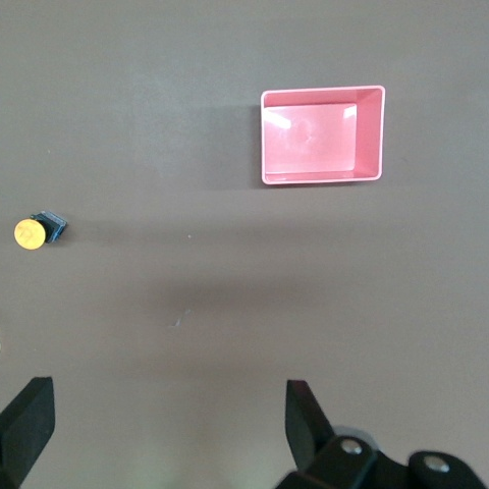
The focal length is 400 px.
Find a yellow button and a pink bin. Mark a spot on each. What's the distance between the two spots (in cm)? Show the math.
Yellow button: at (29, 231), depth ~ 48.8 cm
Pink bin: at (321, 132), depth ~ 53.1 cm
Difference across the image ~ 40.0 cm
Depth difference = 53.1 - 48.8 = 4.3 cm
Total distance = sqrt(difference across the image**2 + depth difference**2) = sqrt(40.0**2 + 4.3**2) = 40.2 cm
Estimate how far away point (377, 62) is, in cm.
51.2
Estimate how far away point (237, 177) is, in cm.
54.9
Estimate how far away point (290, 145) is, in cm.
53.5
